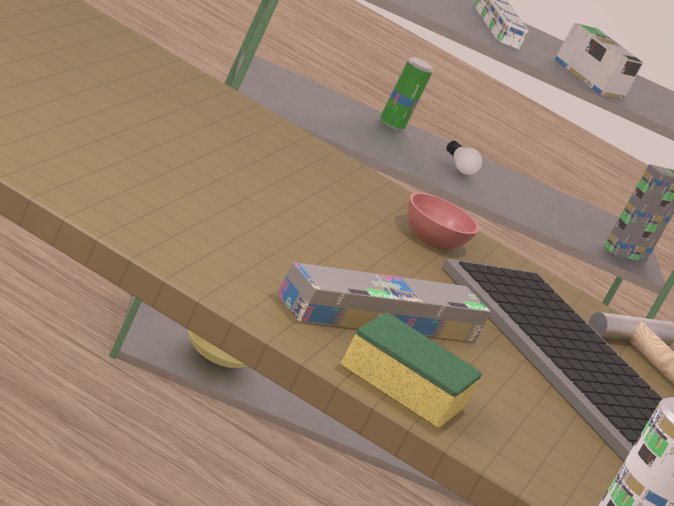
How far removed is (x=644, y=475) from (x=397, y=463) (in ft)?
6.79

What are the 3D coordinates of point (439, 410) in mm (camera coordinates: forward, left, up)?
(1566, -87, -133)

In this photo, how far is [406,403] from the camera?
157.7 cm

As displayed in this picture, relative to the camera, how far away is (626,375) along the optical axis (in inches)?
71.93

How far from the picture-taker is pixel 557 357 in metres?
1.78

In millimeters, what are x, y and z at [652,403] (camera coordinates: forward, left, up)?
(1786, -305, -145)

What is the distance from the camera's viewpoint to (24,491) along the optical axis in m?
2.95

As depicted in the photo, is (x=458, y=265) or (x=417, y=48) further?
(x=417, y=48)

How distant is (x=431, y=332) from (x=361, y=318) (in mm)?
91

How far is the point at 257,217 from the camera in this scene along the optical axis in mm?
1810

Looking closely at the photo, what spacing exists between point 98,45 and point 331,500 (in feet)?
4.91

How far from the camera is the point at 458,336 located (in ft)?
5.76

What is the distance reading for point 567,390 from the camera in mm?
1743

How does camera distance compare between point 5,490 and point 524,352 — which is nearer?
point 524,352

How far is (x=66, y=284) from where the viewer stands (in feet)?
11.96

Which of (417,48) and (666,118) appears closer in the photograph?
(666,118)

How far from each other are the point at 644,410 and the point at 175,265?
1.558 feet
